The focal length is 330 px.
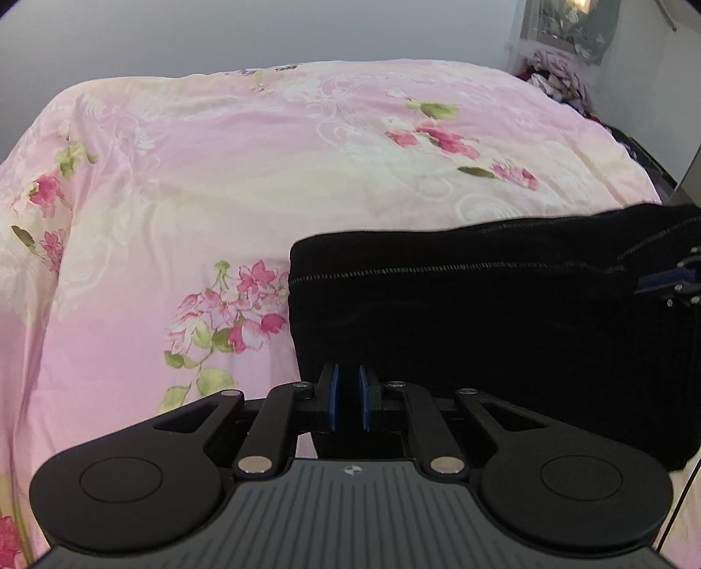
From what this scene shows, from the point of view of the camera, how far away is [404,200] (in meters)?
0.322

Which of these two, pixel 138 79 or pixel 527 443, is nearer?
pixel 527 443

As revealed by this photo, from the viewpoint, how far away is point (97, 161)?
0.338 meters

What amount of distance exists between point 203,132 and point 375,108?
0.864 feet

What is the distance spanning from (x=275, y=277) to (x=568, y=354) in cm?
24.8

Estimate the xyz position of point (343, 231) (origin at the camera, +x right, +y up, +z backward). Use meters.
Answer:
(-0.010, 0.058, -0.296)

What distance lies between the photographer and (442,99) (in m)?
0.477

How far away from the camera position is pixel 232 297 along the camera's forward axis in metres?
0.254

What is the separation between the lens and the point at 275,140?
0.385 meters

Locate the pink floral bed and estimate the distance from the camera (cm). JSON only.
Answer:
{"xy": [219, 184], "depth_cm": 33.3}

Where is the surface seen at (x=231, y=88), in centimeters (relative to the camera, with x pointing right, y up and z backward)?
(-22.6, 38.2, -48.4)

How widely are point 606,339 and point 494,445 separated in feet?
0.775

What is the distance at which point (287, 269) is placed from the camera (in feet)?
0.886

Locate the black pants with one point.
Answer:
(482, 324)

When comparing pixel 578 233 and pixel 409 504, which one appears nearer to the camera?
pixel 409 504

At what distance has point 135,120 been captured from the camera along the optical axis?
406mm

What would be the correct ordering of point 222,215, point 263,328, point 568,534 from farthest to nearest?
point 222,215
point 263,328
point 568,534

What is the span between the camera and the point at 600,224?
291 mm

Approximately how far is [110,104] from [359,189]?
514mm
